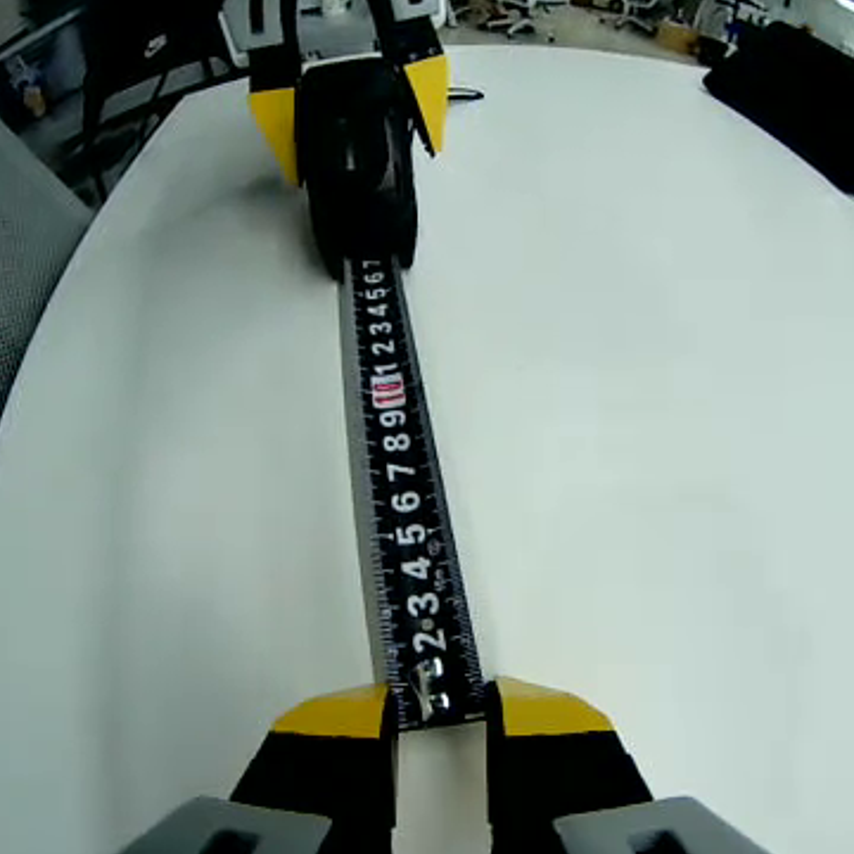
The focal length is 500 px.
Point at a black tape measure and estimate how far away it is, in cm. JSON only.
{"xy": [411, 544], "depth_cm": 13.1}
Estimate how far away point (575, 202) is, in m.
0.243
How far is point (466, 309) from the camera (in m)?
0.199
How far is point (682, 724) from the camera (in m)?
0.116
